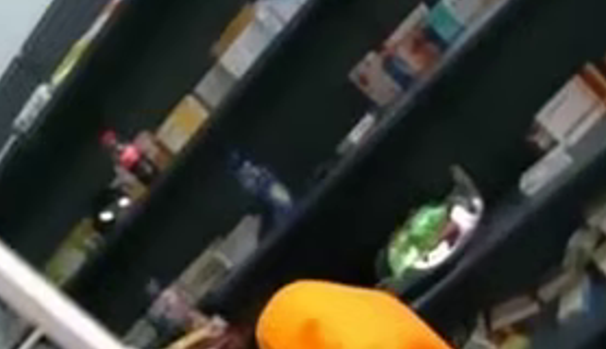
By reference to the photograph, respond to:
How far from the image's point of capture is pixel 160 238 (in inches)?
84.30

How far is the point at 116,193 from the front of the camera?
1.98 meters

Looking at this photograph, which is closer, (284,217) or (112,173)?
(284,217)

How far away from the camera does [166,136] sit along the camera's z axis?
185.5 centimetres

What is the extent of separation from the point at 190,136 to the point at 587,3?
3.286 ft

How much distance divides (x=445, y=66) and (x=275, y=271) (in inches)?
32.08

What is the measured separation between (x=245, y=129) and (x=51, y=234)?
71.3 centimetres

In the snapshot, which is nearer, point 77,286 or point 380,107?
point 380,107

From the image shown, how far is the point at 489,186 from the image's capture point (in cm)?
190.2

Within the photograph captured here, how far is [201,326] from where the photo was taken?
1730 millimetres

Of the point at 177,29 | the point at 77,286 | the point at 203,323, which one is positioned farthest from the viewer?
the point at 77,286

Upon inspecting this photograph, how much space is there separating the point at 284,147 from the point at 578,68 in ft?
2.58

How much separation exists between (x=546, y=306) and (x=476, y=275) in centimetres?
22.7

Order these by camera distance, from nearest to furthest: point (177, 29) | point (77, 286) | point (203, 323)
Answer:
point (203, 323)
point (177, 29)
point (77, 286)

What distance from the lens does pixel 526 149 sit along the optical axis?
73.25 inches

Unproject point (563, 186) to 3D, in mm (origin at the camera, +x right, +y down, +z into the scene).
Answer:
(583, 28, 1583)

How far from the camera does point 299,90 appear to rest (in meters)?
1.93

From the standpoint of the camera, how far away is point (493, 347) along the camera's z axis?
1.95m

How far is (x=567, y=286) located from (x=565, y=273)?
1.42 inches

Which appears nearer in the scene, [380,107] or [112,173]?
[380,107]

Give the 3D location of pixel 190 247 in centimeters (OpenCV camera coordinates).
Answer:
(-33.3, 21.9, 213.5)

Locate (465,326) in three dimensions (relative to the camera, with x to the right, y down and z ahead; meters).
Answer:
(0.461, 0.429, 1.987)

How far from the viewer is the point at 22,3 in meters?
1.97
